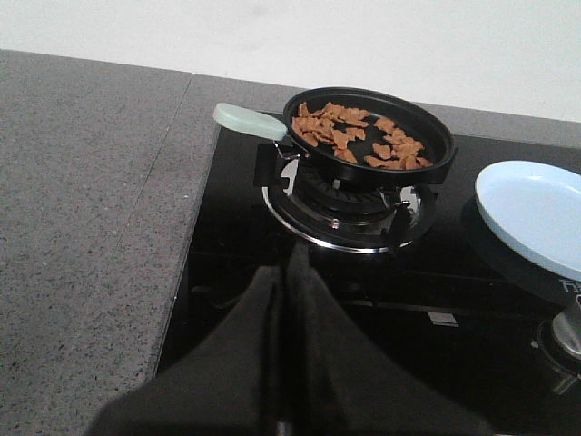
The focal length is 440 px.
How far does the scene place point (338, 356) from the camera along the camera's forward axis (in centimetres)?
7.5

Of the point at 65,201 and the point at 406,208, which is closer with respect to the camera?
the point at 406,208

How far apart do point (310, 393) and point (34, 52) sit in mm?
747

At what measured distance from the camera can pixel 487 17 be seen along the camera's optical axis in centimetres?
63.1

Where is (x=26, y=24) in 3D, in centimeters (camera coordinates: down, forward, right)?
(-24.7, 63.7, -37.6)

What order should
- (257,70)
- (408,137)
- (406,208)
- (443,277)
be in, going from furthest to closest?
1. (257,70)
2. (408,137)
3. (443,277)
4. (406,208)

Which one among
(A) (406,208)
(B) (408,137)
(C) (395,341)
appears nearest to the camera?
(C) (395,341)

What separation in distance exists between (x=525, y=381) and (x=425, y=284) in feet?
0.33

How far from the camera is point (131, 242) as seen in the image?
1.285 ft

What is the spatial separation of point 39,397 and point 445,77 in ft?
2.12

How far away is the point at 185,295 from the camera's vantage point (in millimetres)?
351

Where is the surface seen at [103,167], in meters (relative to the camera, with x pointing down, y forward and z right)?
(-0.032, 0.472, -0.198)

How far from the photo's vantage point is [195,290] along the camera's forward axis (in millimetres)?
356

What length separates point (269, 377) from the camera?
75mm

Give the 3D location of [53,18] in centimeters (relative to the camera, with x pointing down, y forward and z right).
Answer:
(-25.2, 63.3, -33.6)

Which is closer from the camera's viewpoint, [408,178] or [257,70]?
[408,178]

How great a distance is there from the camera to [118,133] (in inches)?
20.75

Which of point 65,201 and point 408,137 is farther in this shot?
point 408,137

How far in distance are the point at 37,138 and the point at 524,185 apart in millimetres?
560

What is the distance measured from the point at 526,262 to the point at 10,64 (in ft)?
2.29

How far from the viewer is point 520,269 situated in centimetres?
42.4

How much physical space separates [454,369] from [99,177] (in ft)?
1.22

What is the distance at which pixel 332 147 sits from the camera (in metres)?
0.42
